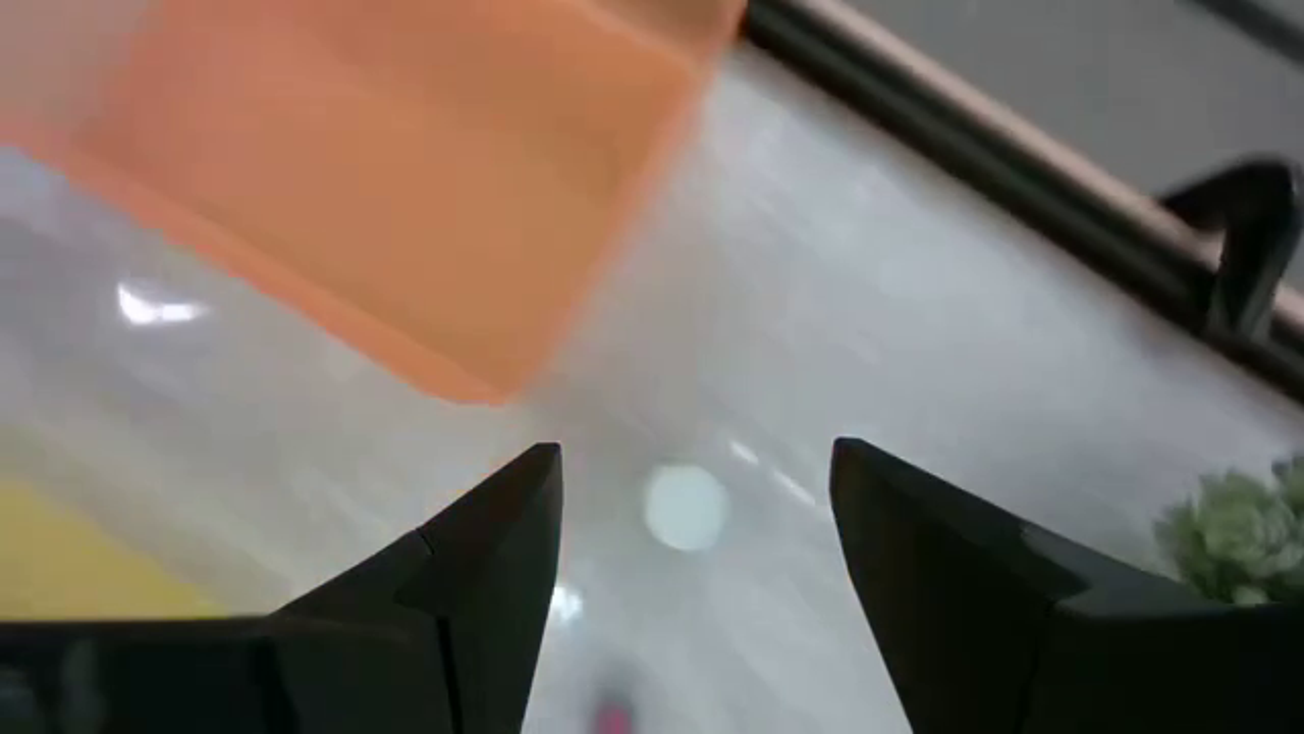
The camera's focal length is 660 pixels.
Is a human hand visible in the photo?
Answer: No
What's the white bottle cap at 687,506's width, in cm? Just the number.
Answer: 3.5
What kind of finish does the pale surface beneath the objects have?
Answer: Glossy, with cloudy streaks
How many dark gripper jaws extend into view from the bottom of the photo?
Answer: Two jaws
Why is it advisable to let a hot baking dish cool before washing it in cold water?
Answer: A sudden change in temperature can cause the dish to crack or warp.
